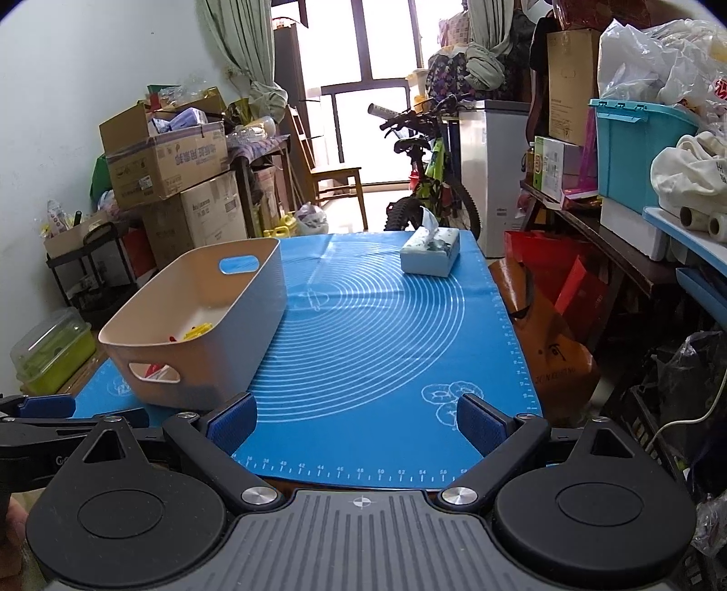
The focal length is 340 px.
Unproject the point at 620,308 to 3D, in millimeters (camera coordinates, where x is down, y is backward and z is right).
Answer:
(-32, -677, 655)

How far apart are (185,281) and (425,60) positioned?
10.453 feet

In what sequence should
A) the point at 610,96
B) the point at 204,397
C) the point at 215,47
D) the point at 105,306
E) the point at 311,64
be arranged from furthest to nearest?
the point at 311,64 → the point at 215,47 → the point at 105,306 → the point at 610,96 → the point at 204,397

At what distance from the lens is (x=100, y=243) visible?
942mm

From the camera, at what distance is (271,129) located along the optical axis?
1695 millimetres

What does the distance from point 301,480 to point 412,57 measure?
347.0 centimetres

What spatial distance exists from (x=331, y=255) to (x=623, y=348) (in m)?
0.80

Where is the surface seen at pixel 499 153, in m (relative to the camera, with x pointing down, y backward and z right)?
(-0.781, -1.354, 0.642)

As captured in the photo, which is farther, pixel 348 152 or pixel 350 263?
pixel 348 152

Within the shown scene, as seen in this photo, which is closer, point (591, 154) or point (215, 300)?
point (215, 300)

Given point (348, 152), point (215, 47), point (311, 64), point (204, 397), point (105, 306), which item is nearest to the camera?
point (204, 397)

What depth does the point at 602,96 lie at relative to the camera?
546mm

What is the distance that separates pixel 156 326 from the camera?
0.47 metres

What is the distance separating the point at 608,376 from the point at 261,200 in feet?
5.67

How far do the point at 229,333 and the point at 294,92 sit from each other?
2.40 meters

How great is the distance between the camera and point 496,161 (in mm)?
1381

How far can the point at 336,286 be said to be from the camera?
622 millimetres

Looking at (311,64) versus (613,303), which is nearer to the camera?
(613,303)

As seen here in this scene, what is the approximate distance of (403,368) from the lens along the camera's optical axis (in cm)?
41.5

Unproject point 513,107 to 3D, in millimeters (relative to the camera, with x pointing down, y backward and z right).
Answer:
(-973, -1209, 691)

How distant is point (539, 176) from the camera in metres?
1.06

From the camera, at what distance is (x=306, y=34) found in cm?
204.7

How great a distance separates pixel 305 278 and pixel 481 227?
134.5cm
